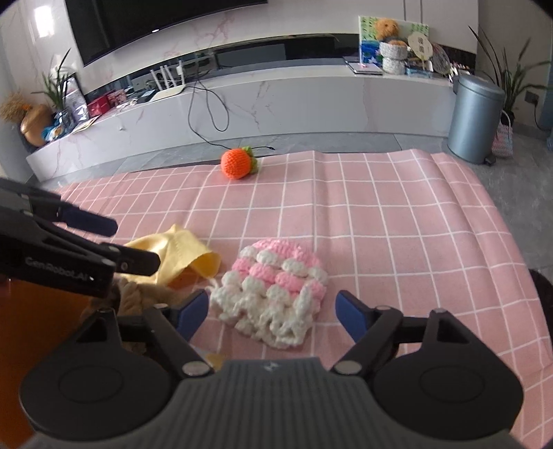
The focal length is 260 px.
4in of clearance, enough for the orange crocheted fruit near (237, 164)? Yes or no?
Yes
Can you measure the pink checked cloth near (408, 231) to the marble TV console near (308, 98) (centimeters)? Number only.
106.1
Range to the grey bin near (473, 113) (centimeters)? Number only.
79.7
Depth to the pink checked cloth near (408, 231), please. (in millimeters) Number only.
251
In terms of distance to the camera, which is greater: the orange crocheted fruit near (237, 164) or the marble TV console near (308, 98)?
marble TV console
